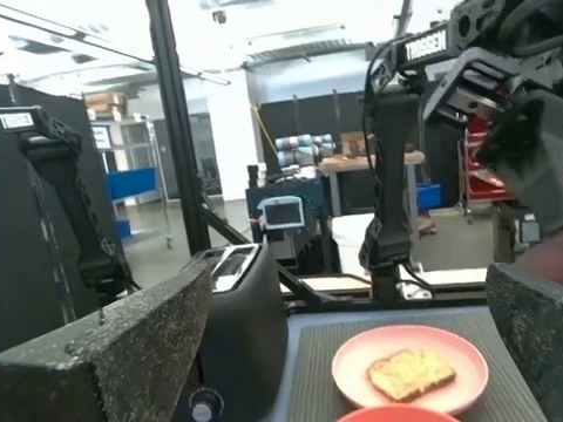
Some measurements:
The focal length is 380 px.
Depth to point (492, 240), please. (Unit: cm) 310.0 cm
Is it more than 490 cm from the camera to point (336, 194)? Nope
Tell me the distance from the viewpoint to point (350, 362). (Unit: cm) 51.5 cm
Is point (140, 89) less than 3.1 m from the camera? Nope
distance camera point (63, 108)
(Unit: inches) 110.6 in
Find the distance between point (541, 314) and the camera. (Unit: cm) 7.8 cm
